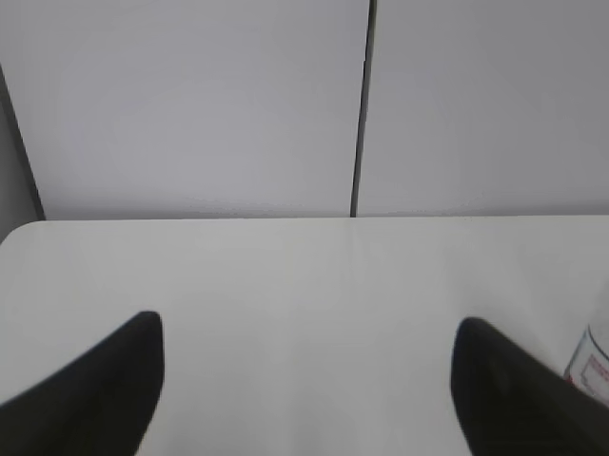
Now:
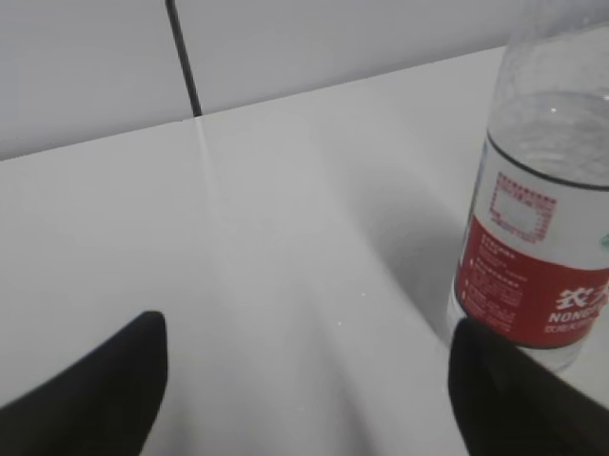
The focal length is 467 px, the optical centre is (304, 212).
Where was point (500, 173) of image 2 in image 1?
[592, 355]
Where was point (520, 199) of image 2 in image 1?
[602, 375]
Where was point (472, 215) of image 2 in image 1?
[568, 372]
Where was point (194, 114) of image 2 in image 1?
[350, 215]
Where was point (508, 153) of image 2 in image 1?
[599, 344]
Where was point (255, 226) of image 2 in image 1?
[392, 323]
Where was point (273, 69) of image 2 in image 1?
[419, 195]
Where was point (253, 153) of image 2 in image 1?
[394, 261]
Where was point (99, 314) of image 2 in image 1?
[282, 359]
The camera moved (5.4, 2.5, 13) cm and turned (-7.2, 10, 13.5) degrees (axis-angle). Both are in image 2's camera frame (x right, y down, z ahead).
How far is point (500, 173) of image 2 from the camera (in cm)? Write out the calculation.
Match in image 1: (592, 355)
Lens distortion: small
Corrected for the turn = (592, 355) rotated by (7.2, -10, -13.5) degrees = (501, 230)
Parallax in y = 230 − 173 = 57 px
Pixels from centre = 230 − 212 = 18 px
Depth = (focal length × move down − pixels from centre × move ahead) ÷ parallax = (467 × 2.5 − 18 × 13) ÷ 57 = (1167.5 − 234) ÷ 57 = 933.5 ÷ 57 = 16.4 cm
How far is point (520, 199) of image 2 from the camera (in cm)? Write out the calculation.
Match in image 1: (602, 375)
Lens distortion: small
Corrected for the turn = (602, 375) rotated by (7.2, -10, -13.5) degrees = (512, 245)
Parallax in y = 245 − 199 = 46 px
Pixels from centre = 245 − 212 = 33 px
Depth = (focal length × move down − pixels from centre × move ahead) ÷ parallax = (467 × 2.5 − 33 × 13) ÷ 46 = (1167.5 − 429) ÷ 46 = 738.5 ÷ 46 = 16.1 cm
